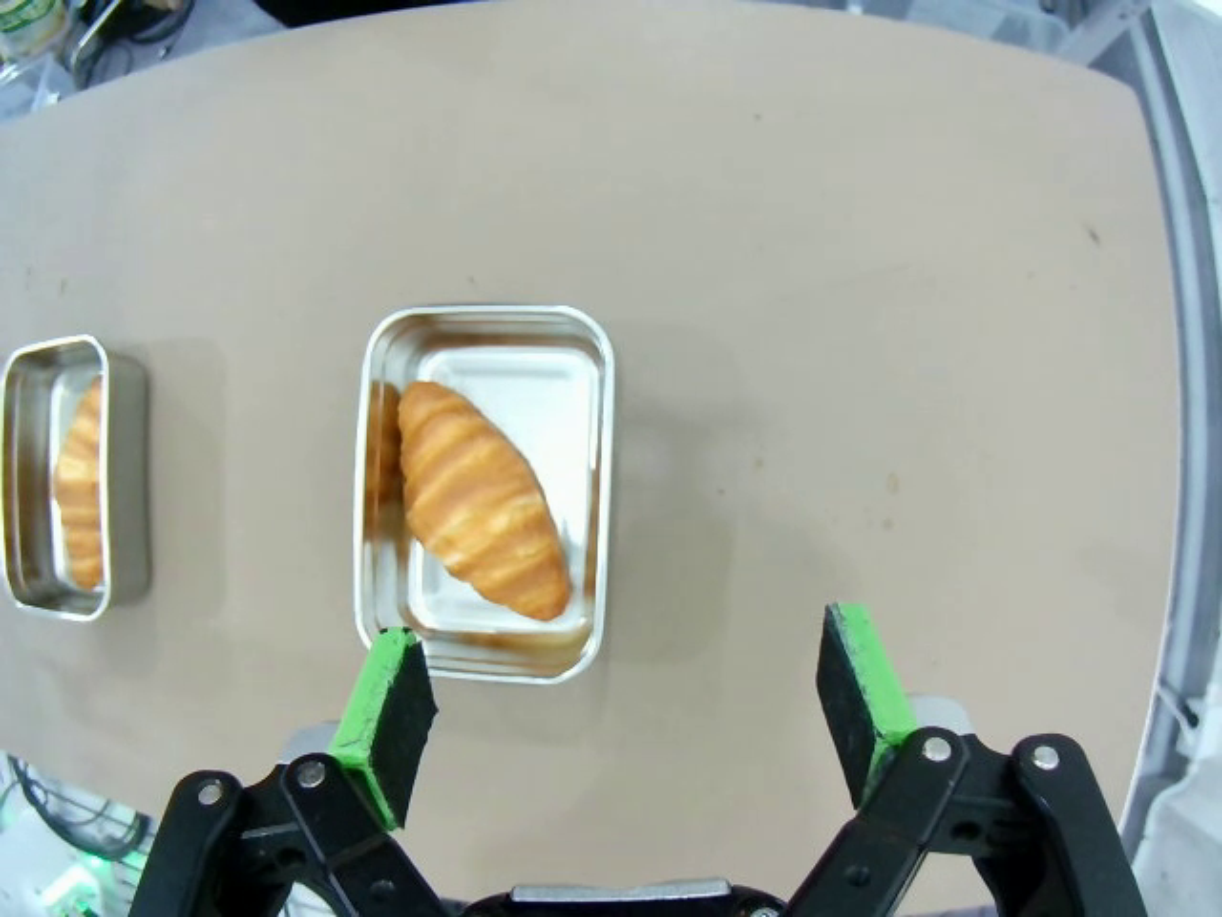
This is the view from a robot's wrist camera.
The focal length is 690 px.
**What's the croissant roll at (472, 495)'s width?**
68 millimetres

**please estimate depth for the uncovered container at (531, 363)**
385 millimetres

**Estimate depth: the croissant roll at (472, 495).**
348 millimetres

